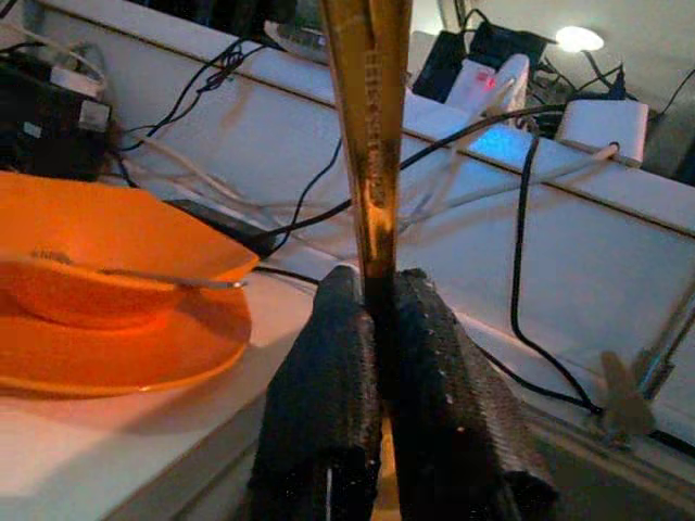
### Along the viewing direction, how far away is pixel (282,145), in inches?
Pixel (282,145) sits about 20.4 in away.

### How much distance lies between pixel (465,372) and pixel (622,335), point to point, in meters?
Close to 0.449 m.

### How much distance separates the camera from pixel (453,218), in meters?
Somewhere near 0.462 m.

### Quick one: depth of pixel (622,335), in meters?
Maybe 0.426 m.

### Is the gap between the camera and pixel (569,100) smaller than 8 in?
no

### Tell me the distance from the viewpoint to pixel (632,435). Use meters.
Approximately 0.375 m.

